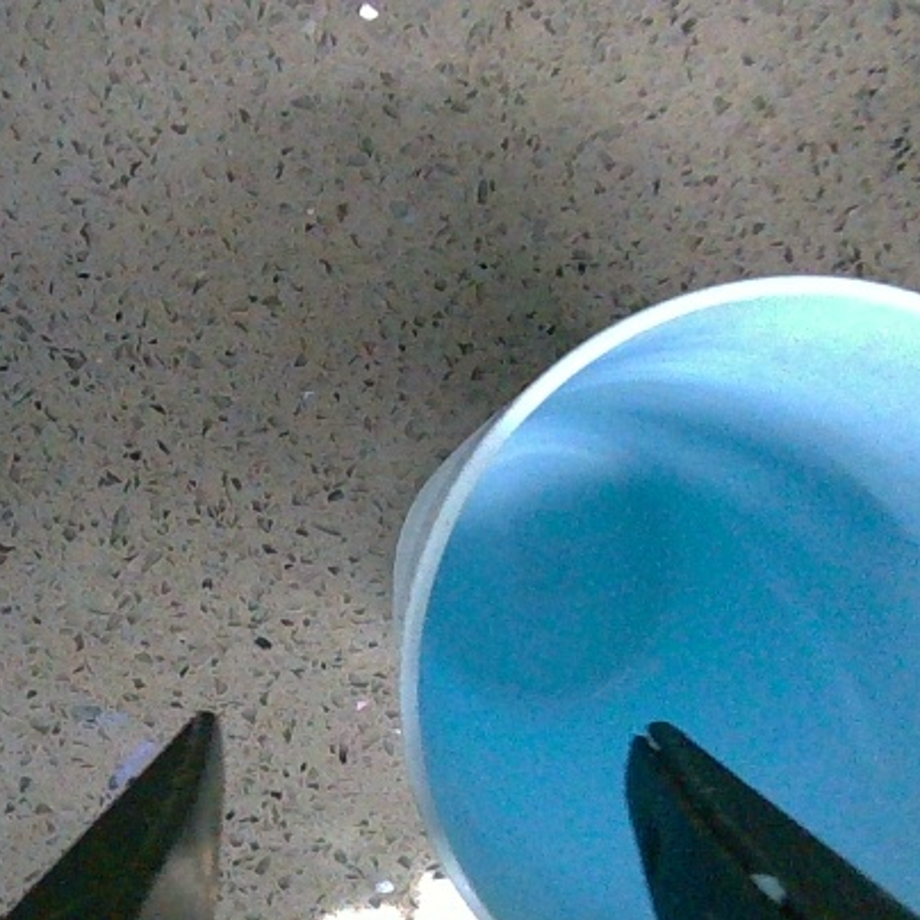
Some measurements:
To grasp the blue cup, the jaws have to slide right.
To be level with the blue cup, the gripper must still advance 2 inches.
